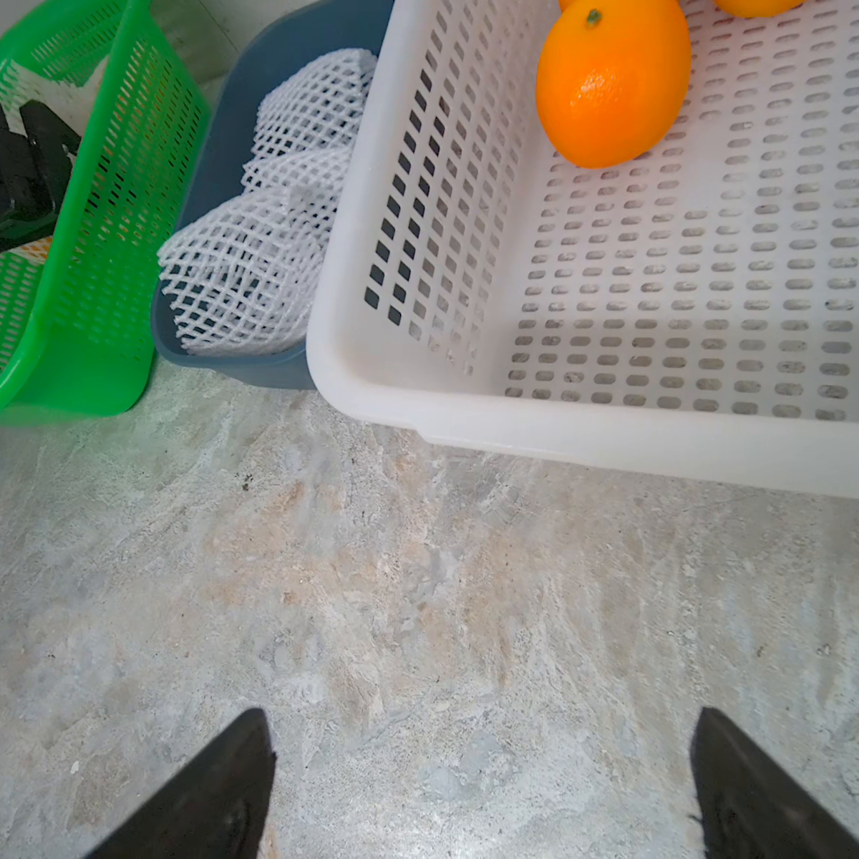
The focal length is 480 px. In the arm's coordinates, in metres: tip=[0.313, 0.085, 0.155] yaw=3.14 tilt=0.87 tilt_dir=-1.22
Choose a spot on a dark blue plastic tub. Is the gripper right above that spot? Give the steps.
Dark blue plastic tub: at (302, 46)
Going straight down, the gripper lands at: (596, 677)
Gap right in the image ~ -0.167 m
Gap up in the image ~ 0.387 m
Image right, in the arm's axes = (cos(yaw), sin(yaw)) = (cos(3.14), sin(3.14)) = (-1.000, 0.002)
Image up, in the arm's axes = (-sin(yaw), cos(yaw)) = (-0.002, -1.000)
Move = gap right * image right + gap up * image up = -0.167 * (-1.000, 0.002) + 0.387 * (-0.002, -1.000) = (0.166, -0.387) m
New position = tip + move = (0.313, 0.085) + (0.166, -0.387) = (0.479, -0.302) m
Length of the move = sqrt(0.166**2 + (-0.387)**2) = 0.421 m
Lined up (within 0.02 m)? 0.421 >= 0.02, so no
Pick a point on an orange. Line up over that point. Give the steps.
Orange: at (612, 84)
Going straight down, the gripper lands at: (596, 677)
Gap right in the image ~ 0.038 m
Gap up in the image ~ 0.247 m
Image right, in the arm's axes = (cos(yaw), sin(yaw)) = (cos(3.14), sin(3.14)) = (-1.000, 0.002)
Image up, in the arm's axes = (-sin(yaw), cos(yaw)) = (-0.002, -1.000)
Move = gap right * image right + gap up * image up = 0.038 * (-1.000, 0.002) + 0.247 * (-0.002, -1.000) = (-0.038, -0.247) m
New position = tip + move = (0.313, 0.085) + (-0.038, -0.247) = (0.275, -0.162) m
Length of the move = sqrt((-0.038)**2 + (-0.247)**2) = 0.250 m
Lined up before the move (within 0.02 m)? 0.250 >= 0.02, so no
